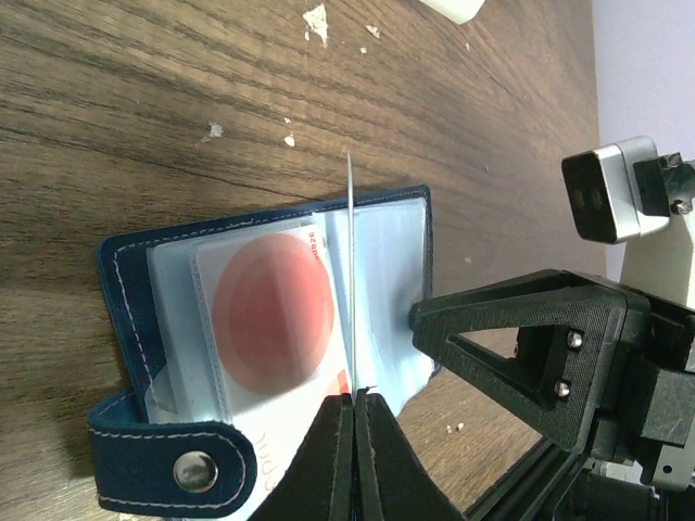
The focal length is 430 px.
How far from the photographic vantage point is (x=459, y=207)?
0.901 feet

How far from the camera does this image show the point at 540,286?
203mm

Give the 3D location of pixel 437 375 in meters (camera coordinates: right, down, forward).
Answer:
(0.049, 0.064, 0.244)

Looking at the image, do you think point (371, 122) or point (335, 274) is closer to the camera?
point (335, 274)

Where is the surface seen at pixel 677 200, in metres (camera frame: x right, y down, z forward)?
(0.128, -0.025, 0.165)

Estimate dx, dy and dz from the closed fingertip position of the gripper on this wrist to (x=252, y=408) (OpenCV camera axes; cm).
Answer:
(-3.2, 1.1, 3.9)

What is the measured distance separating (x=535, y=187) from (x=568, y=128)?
0.16 meters

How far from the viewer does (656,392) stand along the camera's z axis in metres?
0.15

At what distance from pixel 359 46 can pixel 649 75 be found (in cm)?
67.3

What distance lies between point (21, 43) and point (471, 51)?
0.28 metres

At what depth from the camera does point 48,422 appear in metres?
0.10

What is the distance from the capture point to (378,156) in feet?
0.69

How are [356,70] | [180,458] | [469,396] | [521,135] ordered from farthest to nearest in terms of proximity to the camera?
[521,135] > [469,396] > [356,70] > [180,458]

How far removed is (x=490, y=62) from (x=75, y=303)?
0.33 meters

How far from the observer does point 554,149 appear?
454 millimetres

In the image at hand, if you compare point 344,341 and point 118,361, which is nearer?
point 118,361

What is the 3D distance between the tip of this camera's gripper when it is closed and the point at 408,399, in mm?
133

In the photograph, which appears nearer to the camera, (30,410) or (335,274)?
(30,410)

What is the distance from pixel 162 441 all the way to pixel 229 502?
0.068 feet

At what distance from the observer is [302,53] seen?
17.3 cm

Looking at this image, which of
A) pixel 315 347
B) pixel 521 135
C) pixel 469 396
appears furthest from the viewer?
pixel 521 135

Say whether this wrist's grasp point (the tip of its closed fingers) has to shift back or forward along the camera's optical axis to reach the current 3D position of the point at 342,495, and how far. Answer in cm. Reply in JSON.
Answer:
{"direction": "back", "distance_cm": 3.9}

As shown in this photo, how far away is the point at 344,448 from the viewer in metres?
0.07

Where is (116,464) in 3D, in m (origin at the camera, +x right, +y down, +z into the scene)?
(-0.055, 0.046, 0.098)

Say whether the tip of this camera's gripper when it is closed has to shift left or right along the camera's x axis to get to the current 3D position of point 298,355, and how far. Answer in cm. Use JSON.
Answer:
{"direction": "left", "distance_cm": 1.9}

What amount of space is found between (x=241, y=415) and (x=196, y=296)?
0.130 ft

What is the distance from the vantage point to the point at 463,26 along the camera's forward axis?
0.967 feet
